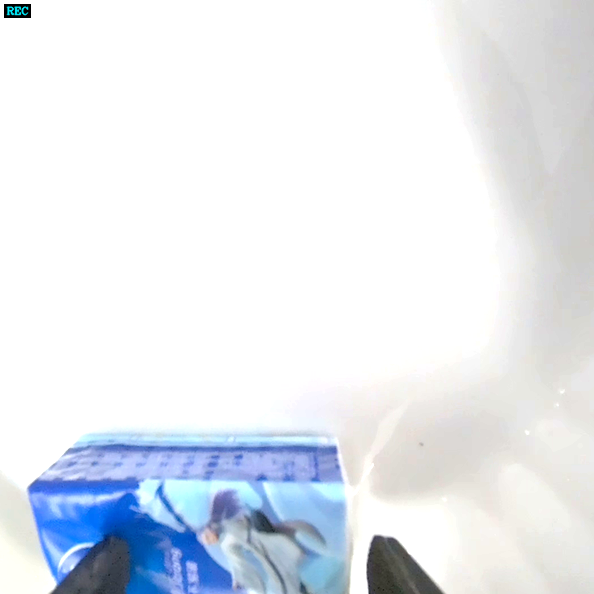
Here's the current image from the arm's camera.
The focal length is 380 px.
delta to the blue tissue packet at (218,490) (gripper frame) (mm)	8 to the left, 20 up, 2 forward
